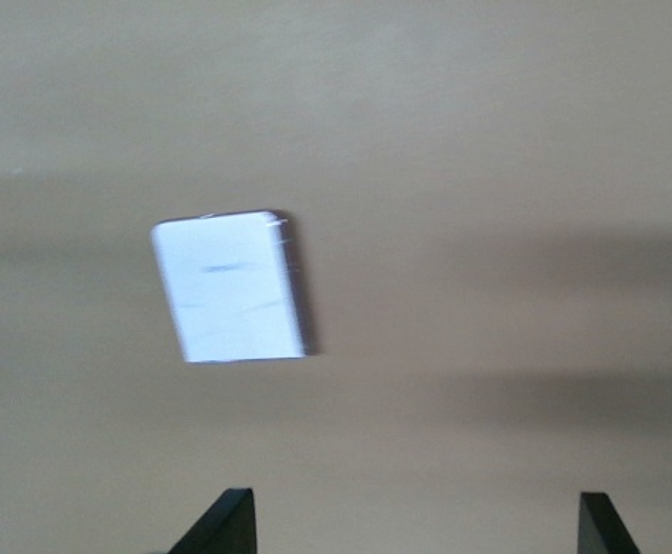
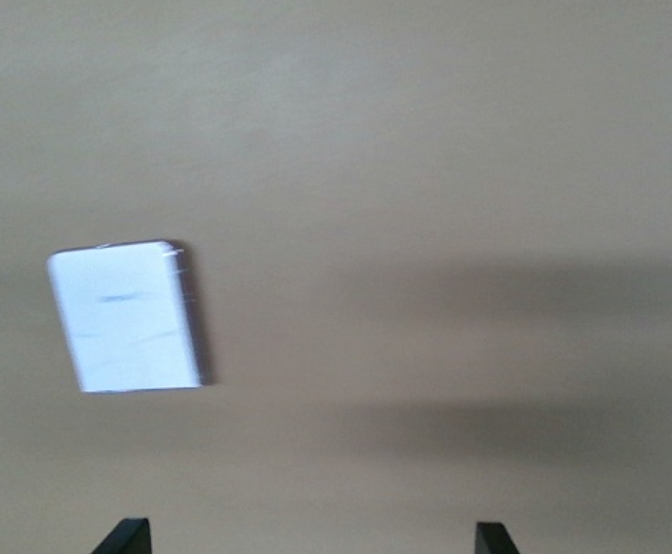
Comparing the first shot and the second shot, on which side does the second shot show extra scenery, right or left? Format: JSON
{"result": "right"}
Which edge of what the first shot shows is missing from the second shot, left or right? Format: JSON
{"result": "left"}
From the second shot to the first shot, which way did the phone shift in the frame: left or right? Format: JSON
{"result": "right"}
